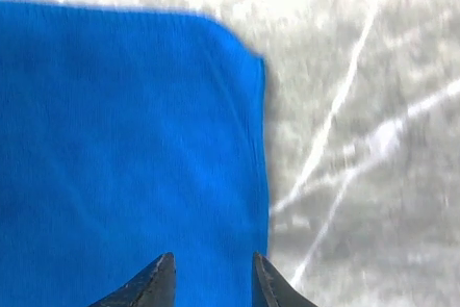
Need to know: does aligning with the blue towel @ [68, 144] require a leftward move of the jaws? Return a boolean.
true
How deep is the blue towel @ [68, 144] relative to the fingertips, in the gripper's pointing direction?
6.9 centimeters
